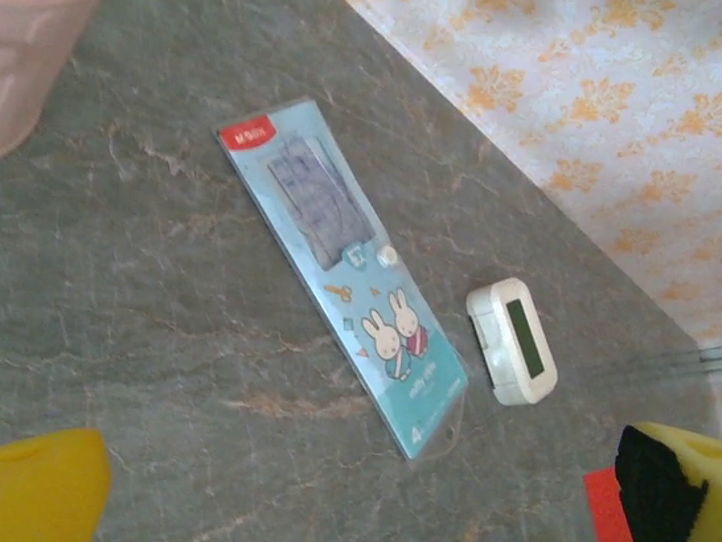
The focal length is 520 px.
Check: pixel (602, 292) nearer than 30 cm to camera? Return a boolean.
false

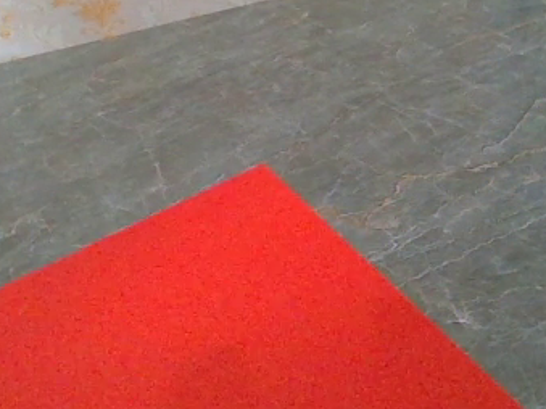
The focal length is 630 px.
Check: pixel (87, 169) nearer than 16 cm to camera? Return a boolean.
false

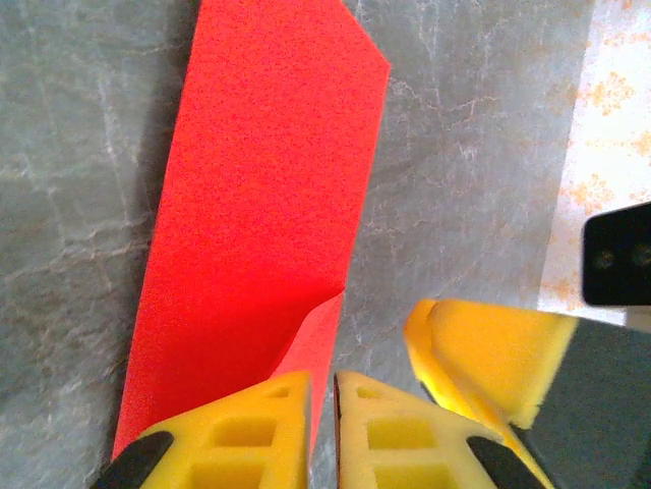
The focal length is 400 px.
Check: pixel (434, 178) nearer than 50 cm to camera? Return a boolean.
true

